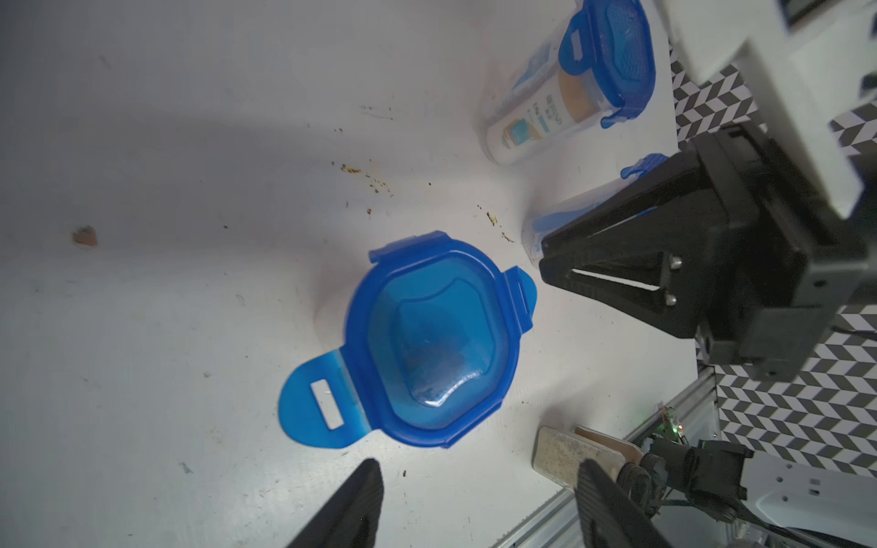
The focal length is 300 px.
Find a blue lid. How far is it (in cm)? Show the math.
Pixel: (418, 373)
Endpoints: (347, 315), (494, 410)
Span in pixels = √((494 - 347)² + (410 - 315)²) = 175 px
Real span ≈ 8.4 cm
Distance from the camera = focal length · real span / span in pixels = 300 · 8.4 / 175 = 14.4 cm
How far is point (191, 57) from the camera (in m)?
0.206
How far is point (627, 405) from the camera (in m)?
0.484
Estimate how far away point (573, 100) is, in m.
0.241
